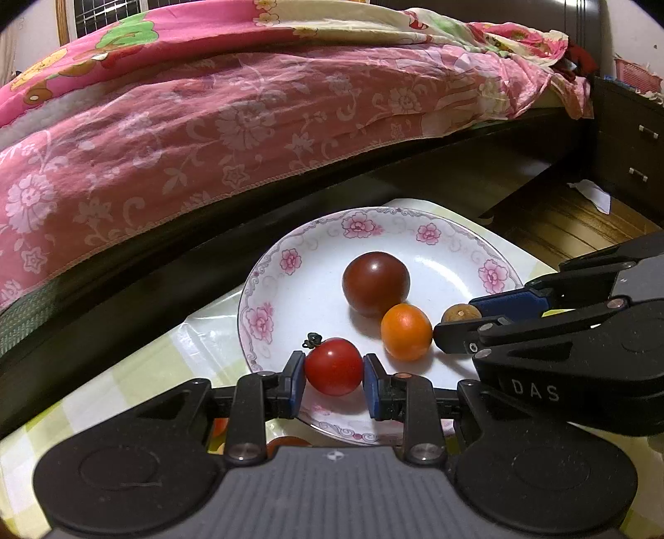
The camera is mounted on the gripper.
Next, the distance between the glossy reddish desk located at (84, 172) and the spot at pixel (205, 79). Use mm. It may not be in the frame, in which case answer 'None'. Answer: None
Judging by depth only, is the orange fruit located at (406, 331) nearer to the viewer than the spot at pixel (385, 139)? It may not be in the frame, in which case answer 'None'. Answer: yes
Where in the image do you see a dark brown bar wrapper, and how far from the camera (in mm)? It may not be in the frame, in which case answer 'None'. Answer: None
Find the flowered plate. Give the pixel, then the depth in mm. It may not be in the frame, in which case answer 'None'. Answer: (266, 286), 206 millimeters
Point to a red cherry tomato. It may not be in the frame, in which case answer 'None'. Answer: (334, 366)
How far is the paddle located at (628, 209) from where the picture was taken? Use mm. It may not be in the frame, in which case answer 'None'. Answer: None
